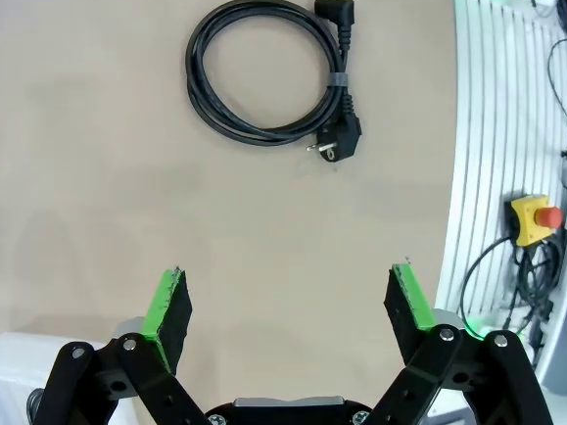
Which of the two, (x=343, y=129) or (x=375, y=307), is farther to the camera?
(x=375, y=307)

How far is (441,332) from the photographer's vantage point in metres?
0.10

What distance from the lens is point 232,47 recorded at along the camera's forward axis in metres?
0.32

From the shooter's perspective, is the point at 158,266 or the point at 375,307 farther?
the point at 375,307

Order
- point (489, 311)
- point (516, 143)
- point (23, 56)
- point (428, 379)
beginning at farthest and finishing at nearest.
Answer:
point (489, 311), point (516, 143), point (23, 56), point (428, 379)

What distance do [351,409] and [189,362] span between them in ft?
1.11

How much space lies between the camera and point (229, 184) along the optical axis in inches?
13.36

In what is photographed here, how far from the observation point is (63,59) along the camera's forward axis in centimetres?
28.9

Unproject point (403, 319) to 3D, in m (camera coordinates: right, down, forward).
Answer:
(0.042, 0.038, 0.117)

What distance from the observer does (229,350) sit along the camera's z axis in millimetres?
372

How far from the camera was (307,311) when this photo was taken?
0.38 metres

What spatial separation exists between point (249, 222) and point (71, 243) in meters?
0.19

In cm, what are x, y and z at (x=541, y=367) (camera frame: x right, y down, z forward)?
(58.7, 35.6, 60.1)

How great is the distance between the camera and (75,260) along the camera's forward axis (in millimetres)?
329

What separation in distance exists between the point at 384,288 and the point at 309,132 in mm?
193

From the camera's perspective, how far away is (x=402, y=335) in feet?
0.38

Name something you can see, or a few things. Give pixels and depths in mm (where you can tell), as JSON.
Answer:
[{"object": "plug cable", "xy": [269, 70]}, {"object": "yellow stop button", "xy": [534, 215], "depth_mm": 509}]

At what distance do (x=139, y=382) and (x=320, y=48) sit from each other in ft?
1.09
